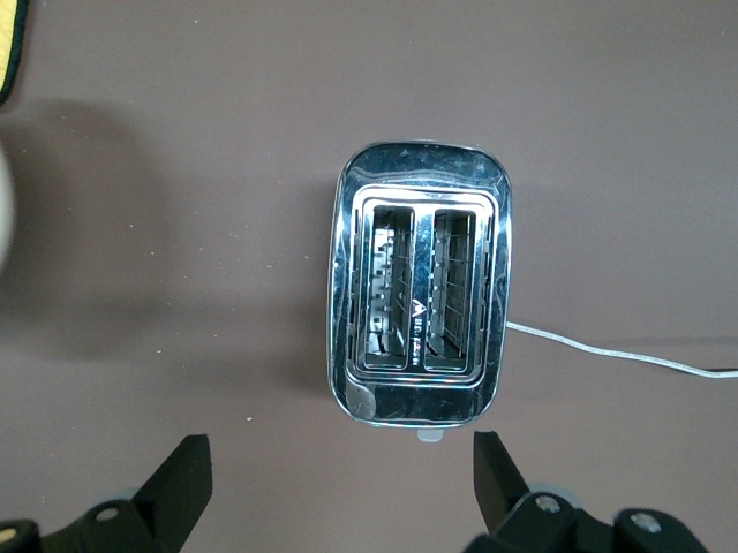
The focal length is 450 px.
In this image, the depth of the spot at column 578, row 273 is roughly 0.565 meters.
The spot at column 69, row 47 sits 0.531 meters from the camera.
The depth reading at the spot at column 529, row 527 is 0.097 meters.
